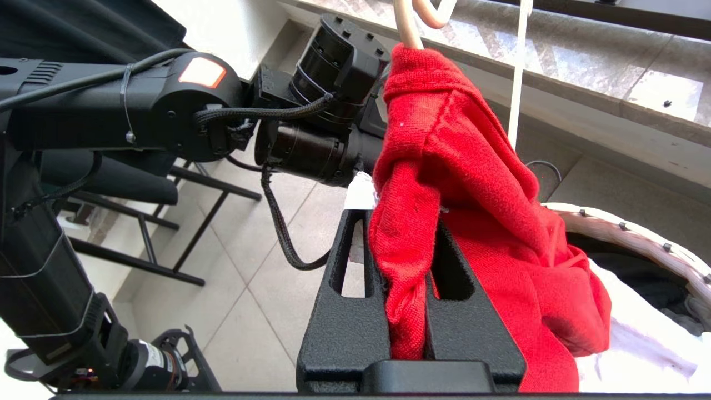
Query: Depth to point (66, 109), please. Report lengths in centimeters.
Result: It's about 23.9 centimeters away.
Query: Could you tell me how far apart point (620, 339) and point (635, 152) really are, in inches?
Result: Roughly 15.8 inches.
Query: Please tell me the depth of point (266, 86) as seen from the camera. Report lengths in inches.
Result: 10.7 inches or so.
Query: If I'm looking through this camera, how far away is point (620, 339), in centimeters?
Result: Looks like 35.4 centimeters.
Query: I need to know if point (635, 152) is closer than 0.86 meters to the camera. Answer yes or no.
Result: Yes.
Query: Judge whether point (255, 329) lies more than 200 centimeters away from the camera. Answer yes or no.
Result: No.
